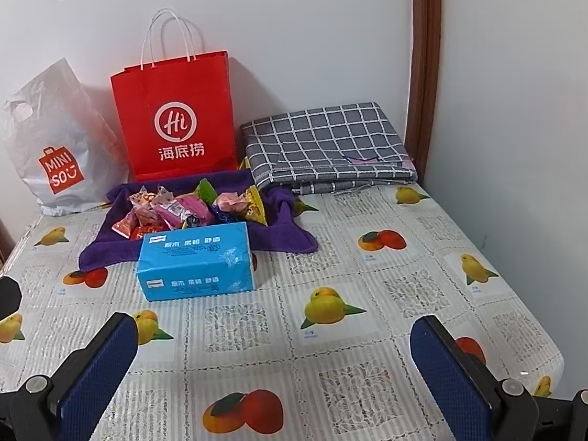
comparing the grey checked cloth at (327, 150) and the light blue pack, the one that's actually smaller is the light blue pack.
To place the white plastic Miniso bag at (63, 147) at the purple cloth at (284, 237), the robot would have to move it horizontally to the right in the image.
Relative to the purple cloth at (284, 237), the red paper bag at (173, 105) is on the left in the image.
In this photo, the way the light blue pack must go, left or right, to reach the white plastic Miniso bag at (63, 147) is left.
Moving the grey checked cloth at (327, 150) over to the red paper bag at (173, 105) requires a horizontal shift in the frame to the left.
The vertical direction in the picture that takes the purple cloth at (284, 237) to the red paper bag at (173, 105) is up.
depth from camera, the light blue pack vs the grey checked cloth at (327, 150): closer
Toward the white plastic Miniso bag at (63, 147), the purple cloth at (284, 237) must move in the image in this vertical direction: up.
